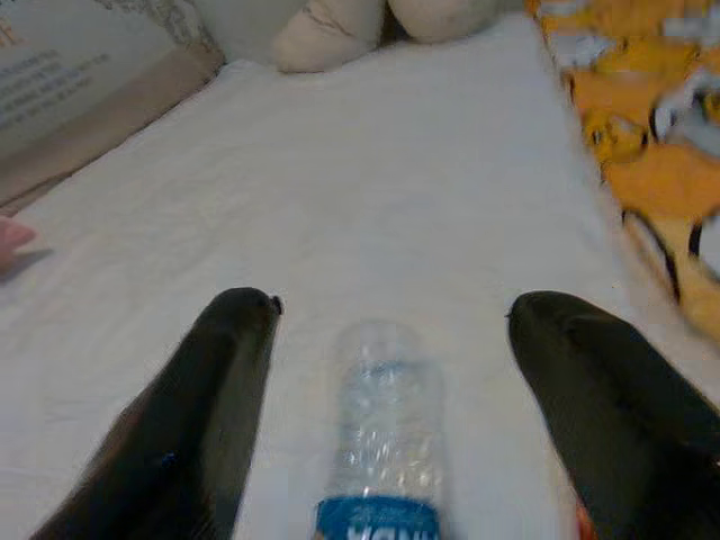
Prompt: Which is more close to camera, the surface at 567,21 or the surface at 285,172?
Response: the surface at 285,172

Prompt: From this vantage point, how far off is the surface at 315,518 in cm?
Response: 24.6 cm

Prompt: What's the range from the camera to the surface at 219,378 in cm?
Response: 6.8 cm

Prompt: I want to know how far the surface at 664,291 is from the camera. [cm]
Response: 30.0 cm

Prompt: how far away is the surface at 691,168 from the surface at 25,381
[cm]
Response: 58.3 cm

Prompt: For this image, determine the depth of the surface at 691,168. [cm]
Response: 37.3 cm

Prompt: From the viewpoint of this shot, is the surface at 25,381 under 80 cm away? (yes/no)
Response: yes

Prompt: I need the actual distance from the surface at 285,172 to the surface at 664,291, not the on-screen one. [cm]
Response: 45.7 cm

